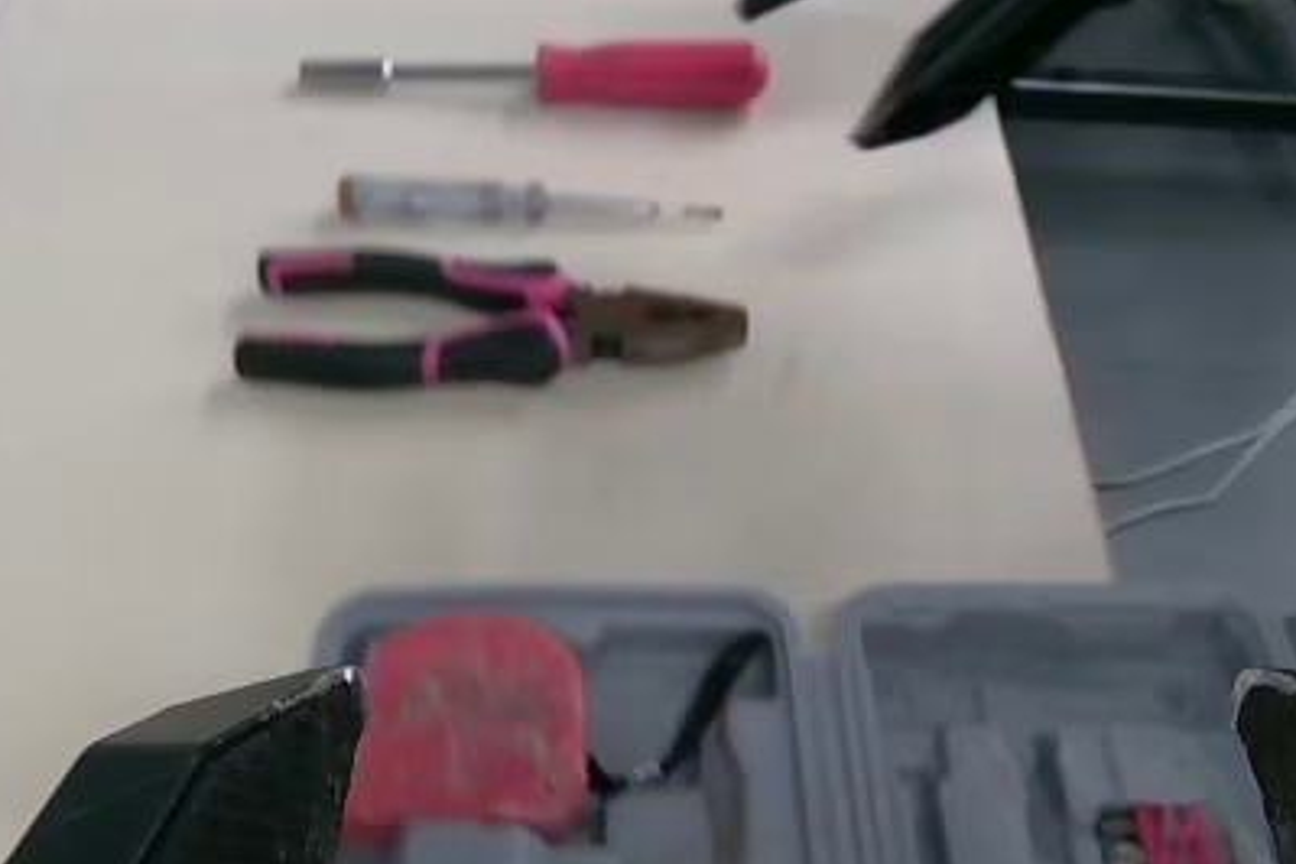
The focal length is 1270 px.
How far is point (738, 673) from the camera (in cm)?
32.5
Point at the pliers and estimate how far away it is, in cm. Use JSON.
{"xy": [550, 323], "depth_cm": 39.0}
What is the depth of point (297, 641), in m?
0.336
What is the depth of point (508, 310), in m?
0.404
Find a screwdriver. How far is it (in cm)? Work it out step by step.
Pixel: (719, 73)
Edges: (300, 74), (768, 74)
Apparent span = 768 − 300 = 468 px
Real span ≈ 17.9 cm
Distance = focal length × real span / apparent span = 1270 × 17.9 / 468 = 48.6 cm
